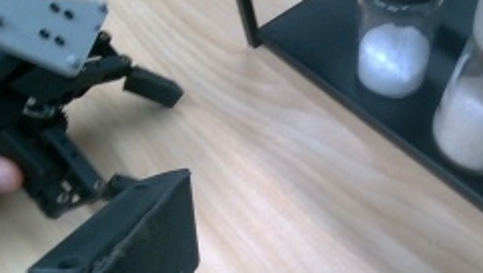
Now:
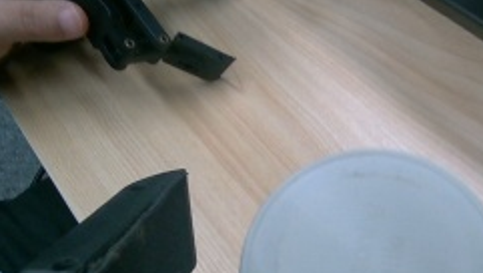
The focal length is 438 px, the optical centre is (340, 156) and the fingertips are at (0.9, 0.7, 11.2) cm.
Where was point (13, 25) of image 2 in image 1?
out of view
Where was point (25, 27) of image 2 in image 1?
out of view
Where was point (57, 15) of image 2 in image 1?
out of view
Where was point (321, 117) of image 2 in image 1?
[256, 246]
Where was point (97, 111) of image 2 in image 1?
[37, 241]
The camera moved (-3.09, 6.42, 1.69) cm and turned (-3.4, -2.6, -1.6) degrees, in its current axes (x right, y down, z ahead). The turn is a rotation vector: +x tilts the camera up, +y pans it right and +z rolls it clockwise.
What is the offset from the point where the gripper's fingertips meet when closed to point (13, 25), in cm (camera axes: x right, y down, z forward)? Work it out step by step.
In image 1: out of view, so can't triangulate
Depth ≈ 22.9 cm
Right of the camera ≈ -17.3 cm
Down from the camera ≈ -7.0 cm
Offset = (right, down, depth) - fingertips = (-17.3, -7.0, 22.9) - (0.9, 0.7, 11.2) = (-18.2, -7.7, 11.7) cm
Would closing now pinch that exact spot? no
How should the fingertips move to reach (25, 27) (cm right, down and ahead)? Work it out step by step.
In image 1: out of view, so can't triangulate
Depth ≈ 22.9 cm
Right of the camera ≈ -16.7 cm
Down from the camera ≈ -6.9 cm
Offset = (right, down, depth) - fingertips = (-16.7, -6.9, 22.9) - (0.9, 0.7, 11.2) = (-17.6, -7.6, 11.7) cm
Would closing now pinch that exact spot? no
